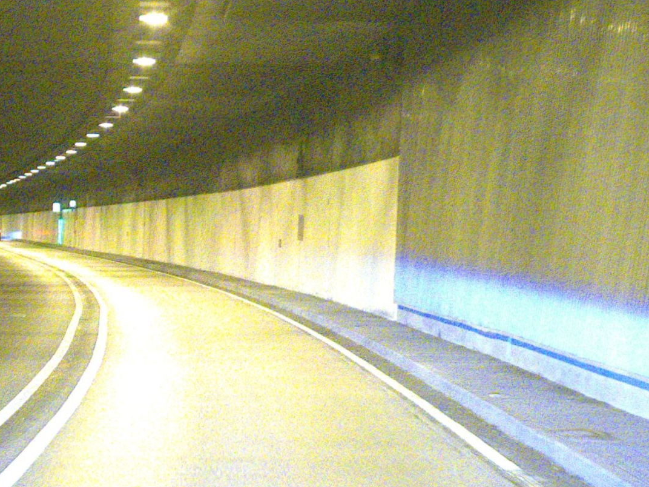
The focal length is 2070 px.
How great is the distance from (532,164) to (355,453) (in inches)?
332

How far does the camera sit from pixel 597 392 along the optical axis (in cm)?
1830

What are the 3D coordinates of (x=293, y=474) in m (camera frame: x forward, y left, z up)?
(13.09, 0.19, -1.45)

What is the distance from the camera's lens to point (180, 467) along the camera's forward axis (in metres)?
13.5

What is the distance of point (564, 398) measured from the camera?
17.7m

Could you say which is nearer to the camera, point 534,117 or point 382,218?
point 534,117

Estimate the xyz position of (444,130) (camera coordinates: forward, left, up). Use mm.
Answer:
(29622, -1705, 1598)

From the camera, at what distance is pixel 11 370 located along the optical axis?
22.5 m

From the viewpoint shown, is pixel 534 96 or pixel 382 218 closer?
pixel 534 96

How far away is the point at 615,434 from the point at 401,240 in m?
20.5

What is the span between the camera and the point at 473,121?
26896 millimetres

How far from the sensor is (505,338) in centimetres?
2421

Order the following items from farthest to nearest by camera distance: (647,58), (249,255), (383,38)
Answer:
(249,255), (383,38), (647,58)

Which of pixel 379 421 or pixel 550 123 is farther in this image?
pixel 550 123

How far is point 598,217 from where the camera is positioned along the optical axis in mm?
18504

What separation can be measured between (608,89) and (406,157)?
1618 centimetres

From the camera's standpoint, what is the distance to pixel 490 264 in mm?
25048

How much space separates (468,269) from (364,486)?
1452 cm

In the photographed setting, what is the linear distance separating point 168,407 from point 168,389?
2153 millimetres

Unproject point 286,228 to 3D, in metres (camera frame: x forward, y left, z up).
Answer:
(54.58, 1.01, 0.38)

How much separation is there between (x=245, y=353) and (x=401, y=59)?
29.0 feet

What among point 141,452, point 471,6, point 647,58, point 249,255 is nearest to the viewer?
point 141,452

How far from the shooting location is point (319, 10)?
31132mm
